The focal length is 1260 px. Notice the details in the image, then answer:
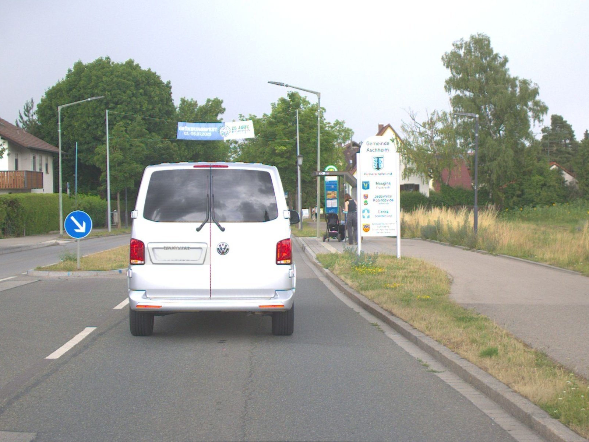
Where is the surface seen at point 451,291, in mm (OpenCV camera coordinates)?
(2472, 1098, 19958)

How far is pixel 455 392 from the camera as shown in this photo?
10311 millimetres

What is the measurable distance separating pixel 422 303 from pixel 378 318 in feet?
3.41

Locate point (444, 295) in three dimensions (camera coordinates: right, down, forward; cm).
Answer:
(225, 111, 1896)

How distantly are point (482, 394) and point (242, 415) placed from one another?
220cm

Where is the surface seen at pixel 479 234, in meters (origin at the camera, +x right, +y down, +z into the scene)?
(6.01, 0.43, 40.95)

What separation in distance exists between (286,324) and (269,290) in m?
0.41

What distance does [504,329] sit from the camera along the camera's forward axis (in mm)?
14235

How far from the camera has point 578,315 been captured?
669 inches

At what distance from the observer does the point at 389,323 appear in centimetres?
1610

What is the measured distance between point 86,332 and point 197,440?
268 inches

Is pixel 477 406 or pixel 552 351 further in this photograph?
pixel 552 351

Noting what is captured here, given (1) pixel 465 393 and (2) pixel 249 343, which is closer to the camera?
(1) pixel 465 393

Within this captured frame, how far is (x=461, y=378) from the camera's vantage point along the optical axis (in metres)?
11.2

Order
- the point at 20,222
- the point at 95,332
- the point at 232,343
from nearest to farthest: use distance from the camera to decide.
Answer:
1. the point at 232,343
2. the point at 95,332
3. the point at 20,222

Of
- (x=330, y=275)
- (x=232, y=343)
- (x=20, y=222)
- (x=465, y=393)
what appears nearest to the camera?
(x=465, y=393)

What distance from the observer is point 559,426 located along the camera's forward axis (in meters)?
8.19

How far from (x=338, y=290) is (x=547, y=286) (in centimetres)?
371

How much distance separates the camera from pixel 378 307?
57.7 ft

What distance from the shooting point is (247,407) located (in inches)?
367

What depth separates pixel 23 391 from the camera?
10.0 m

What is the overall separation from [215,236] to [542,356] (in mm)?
3619

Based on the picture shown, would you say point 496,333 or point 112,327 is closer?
point 496,333
